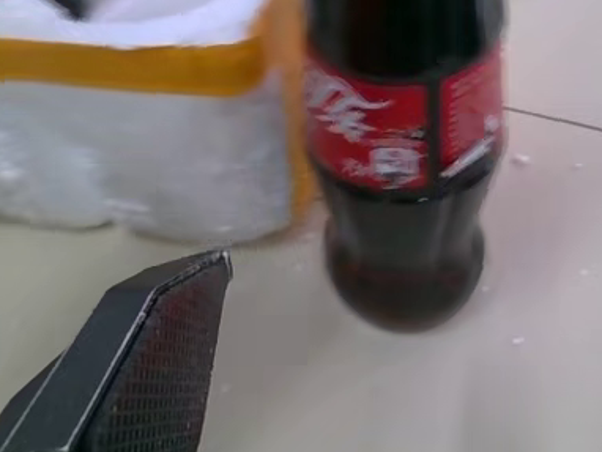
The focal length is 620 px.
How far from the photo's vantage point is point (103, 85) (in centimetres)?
18.4

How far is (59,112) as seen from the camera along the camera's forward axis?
0.199m

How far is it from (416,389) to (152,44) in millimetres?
138

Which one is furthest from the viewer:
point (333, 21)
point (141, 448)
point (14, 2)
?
point (14, 2)

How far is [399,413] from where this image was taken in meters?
0.207

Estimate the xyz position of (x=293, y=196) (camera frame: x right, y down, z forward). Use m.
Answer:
(-0.002, -0.011, 0.244)

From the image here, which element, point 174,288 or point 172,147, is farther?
point 172,147

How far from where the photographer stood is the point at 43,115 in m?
0.202

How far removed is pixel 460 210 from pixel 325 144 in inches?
1.81

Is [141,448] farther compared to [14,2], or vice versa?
[14,2]

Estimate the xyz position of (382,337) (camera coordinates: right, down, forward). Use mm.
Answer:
(30, 41, 225)

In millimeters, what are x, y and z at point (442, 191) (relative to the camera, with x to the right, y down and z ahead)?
(38, -9, 164)

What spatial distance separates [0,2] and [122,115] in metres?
0.049

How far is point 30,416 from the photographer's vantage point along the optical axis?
0.061m

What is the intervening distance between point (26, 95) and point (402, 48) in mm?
121

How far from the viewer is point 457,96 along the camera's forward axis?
145mm

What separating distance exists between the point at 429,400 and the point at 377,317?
3.5 centimetres

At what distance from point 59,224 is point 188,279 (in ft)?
0.641

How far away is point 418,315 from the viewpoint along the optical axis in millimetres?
222

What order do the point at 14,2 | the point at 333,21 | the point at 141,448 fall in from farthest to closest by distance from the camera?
the point at 14,2 → the point at 333,21 → the point at 141,448

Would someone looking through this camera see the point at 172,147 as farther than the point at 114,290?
Yes

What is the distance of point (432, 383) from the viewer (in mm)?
213

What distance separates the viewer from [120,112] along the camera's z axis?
192mm
